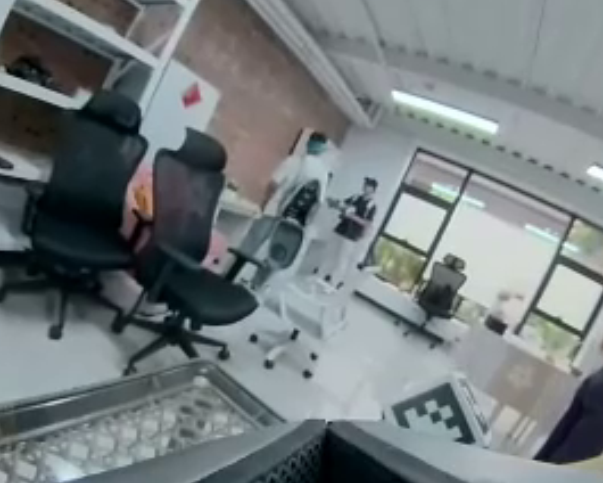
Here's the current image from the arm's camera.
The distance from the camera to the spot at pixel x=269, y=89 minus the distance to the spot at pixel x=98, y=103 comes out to 2.03 m.
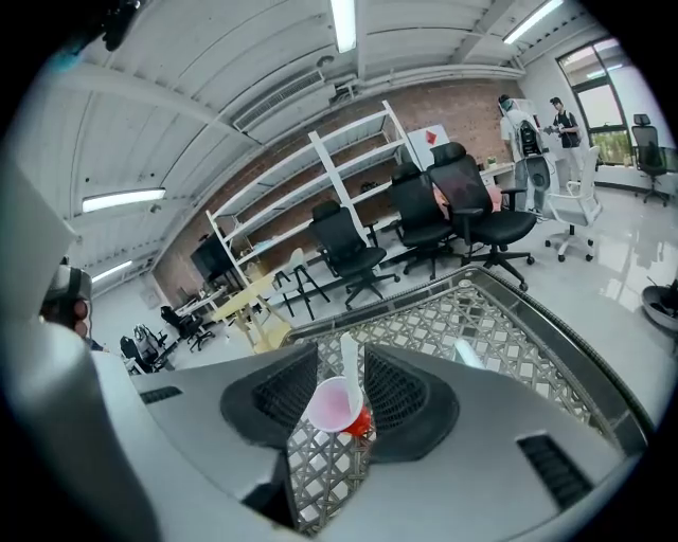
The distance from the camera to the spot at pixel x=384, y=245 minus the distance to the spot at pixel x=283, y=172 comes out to 0.45 m.
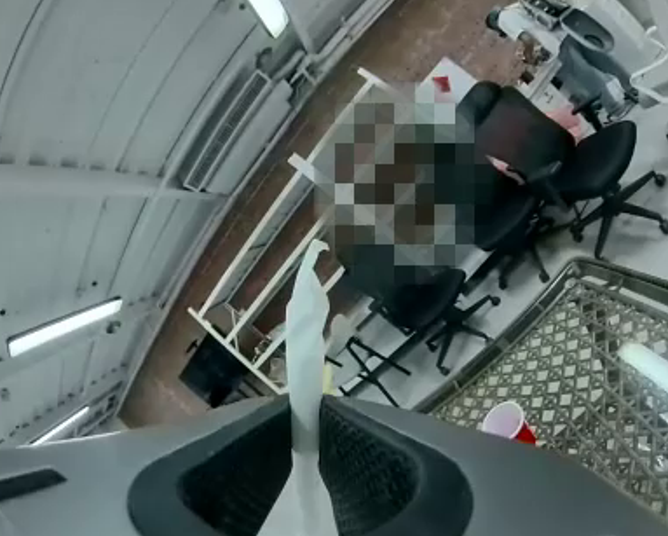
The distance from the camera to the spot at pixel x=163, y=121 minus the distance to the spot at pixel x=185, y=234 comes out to -1.47 m.
